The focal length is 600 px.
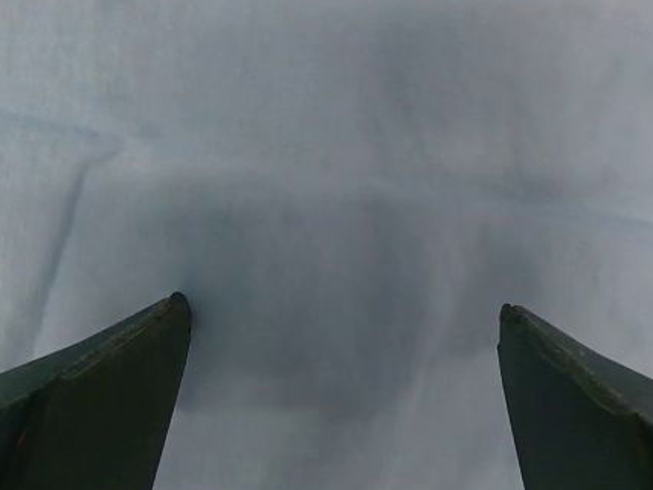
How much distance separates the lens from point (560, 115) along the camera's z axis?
0.169 metres

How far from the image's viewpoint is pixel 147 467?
12.5cm

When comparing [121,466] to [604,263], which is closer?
[121,466]

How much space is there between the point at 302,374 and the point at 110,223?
0.066 meters

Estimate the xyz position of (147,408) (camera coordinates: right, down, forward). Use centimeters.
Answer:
(-3.7, 3.4, 12.5)

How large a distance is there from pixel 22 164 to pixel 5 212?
0.013m

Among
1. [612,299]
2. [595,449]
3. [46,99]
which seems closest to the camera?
[595,449]

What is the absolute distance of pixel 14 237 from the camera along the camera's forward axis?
150 mm

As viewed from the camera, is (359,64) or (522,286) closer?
(359,64)

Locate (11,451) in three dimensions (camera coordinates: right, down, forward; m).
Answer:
(-0.041, 0.027, 0.079)

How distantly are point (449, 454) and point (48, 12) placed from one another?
164 mm

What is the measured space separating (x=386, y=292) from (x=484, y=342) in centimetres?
3.6

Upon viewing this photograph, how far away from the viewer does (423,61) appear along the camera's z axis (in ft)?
0.521

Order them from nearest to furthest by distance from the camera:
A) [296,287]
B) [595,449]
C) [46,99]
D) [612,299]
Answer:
1. [595,449]
2. [46,99]
3. [296,287]
4. [612,299]

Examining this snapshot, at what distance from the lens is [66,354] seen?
4.21 inches

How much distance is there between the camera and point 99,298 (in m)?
0.157

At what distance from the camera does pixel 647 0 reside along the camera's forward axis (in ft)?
0.548

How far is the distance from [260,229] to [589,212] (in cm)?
10.0

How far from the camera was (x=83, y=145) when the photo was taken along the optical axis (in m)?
0.148

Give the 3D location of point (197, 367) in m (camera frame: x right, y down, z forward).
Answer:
(-0.035, 0.033, 0.165)

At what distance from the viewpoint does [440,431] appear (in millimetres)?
184

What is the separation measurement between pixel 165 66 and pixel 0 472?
101 millimetres

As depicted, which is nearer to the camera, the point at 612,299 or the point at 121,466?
the point at 121,466
